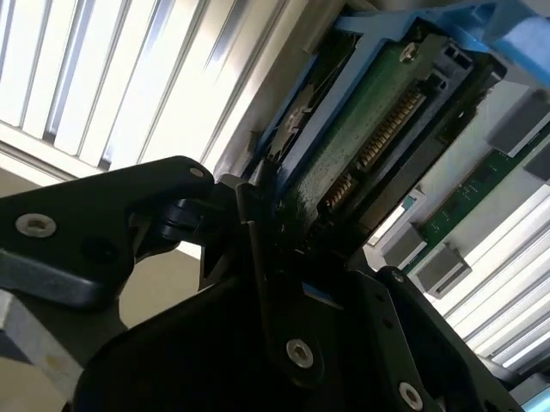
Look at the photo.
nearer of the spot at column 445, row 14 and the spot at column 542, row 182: the spot at column 445, row 14
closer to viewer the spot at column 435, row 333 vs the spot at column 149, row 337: the spot at column 149, row 337
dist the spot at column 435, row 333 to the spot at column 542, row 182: 20.2 cm
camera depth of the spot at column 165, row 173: 10.4 cm
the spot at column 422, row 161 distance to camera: 9.5 cm
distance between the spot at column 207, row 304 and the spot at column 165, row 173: 4.6 cm
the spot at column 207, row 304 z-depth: 7.7 cm
